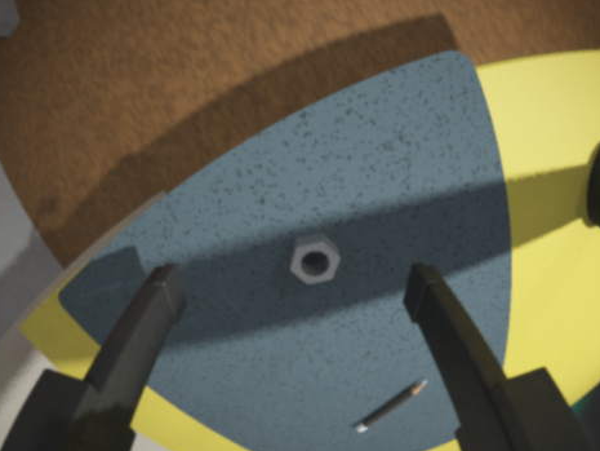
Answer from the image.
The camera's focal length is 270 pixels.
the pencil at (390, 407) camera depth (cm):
23.6
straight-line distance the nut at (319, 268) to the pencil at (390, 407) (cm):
20.5
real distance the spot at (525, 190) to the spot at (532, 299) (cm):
12.4
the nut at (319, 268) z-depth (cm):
16.2
